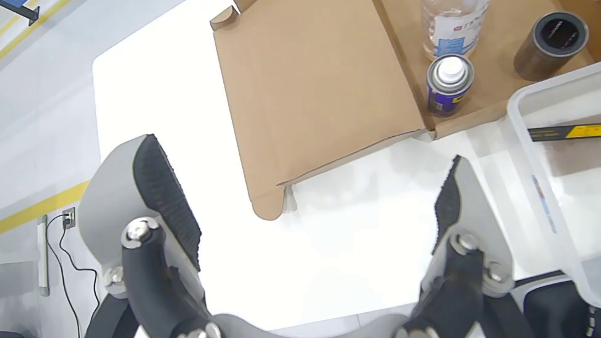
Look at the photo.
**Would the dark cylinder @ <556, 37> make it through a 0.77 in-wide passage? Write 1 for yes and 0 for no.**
0

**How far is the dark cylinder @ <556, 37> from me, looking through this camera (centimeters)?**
approx. 30.0 cm

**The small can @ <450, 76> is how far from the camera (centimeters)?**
approx. 28.0 cm

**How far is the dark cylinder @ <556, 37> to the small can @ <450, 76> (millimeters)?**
approx. 137 mm

